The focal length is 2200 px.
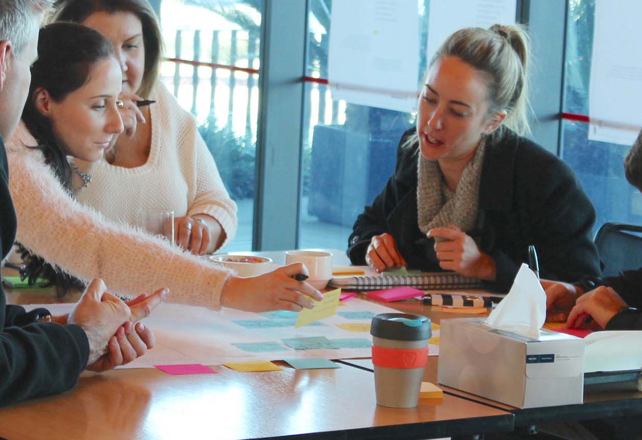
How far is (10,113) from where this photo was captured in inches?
129

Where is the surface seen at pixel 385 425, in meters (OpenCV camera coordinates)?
(0.09, 0.28, 2.96)

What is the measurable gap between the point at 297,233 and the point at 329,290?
661cm

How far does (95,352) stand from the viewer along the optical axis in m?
3.32

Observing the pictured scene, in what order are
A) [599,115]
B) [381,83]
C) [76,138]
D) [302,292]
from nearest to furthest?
[302,292]
[76,138]
[599,115]
[381,83]

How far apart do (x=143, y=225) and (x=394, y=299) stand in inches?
22.6

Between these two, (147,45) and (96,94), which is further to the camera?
(147,45)

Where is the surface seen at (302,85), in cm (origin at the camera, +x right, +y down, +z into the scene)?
(-10, -69, 1135)

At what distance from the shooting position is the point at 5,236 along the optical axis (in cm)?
304

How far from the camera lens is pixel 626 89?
8.19m

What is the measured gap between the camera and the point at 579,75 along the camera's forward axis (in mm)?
8570

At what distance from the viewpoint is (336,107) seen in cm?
1114

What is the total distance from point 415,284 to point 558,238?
38 centimetres

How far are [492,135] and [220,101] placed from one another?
6.16 m

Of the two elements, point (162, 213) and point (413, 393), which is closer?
point (413, 393)

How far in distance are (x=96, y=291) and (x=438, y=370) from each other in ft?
1.84

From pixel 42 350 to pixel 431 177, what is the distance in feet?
8.99

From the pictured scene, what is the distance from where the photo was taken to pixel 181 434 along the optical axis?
2.82m

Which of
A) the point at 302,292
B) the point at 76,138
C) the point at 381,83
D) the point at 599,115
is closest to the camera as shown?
the point at 302,292

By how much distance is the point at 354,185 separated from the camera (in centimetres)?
1117

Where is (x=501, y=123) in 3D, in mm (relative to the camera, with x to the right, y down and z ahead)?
(461, -247, 5635)

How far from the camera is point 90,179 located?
5390 mm

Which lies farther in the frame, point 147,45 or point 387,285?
point 147,45
